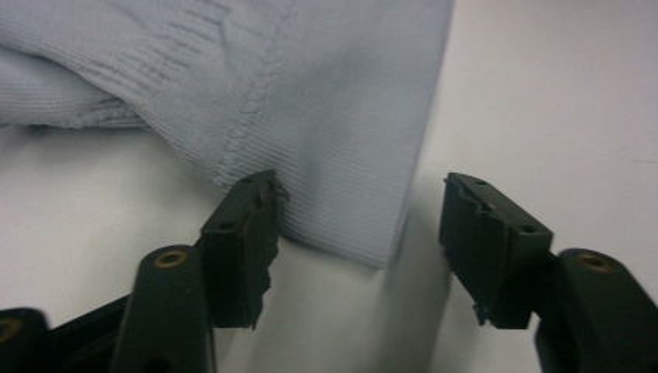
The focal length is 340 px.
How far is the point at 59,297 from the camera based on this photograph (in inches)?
4.15

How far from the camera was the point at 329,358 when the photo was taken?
0.327 feet

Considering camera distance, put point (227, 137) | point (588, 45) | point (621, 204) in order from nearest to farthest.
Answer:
point (227, 137), point (621, 204), point (588, 45)

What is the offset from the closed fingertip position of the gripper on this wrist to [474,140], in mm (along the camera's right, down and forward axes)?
(43, -24, 8)

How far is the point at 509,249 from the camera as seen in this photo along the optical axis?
6.8 cm

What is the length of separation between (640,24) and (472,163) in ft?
0.32

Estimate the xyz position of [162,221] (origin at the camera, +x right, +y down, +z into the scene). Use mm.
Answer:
(-56, 12, 113)

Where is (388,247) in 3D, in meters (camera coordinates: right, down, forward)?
(0.019, 0.020, 0.108)

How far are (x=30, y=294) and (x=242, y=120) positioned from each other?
3.52 inches

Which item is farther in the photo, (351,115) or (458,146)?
(458,146)

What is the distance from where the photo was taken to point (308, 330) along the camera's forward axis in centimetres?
10.2

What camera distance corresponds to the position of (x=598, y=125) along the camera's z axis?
123 millimetres

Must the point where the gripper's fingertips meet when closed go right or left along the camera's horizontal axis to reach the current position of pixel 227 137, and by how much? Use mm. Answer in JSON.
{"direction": "left", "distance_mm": 37}

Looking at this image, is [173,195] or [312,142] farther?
[173,195]

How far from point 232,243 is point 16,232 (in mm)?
98

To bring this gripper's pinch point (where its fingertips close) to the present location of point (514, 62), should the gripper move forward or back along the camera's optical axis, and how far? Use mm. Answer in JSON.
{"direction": "forward", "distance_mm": 19}

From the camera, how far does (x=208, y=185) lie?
0.383 ft

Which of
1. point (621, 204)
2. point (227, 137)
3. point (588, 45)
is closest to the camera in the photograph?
point (227, 137)

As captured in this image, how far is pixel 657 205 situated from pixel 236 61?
144 mm

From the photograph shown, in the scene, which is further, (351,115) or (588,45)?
(588,45)

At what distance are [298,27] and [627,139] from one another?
0.12 metres

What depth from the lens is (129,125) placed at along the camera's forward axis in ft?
0.39

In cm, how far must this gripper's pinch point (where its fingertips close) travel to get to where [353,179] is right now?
2.1

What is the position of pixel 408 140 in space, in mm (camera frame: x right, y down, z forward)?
(24, -14, 101)

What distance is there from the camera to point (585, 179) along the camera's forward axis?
117mm

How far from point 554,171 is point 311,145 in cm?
8.8

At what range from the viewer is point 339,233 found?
0.09 meters
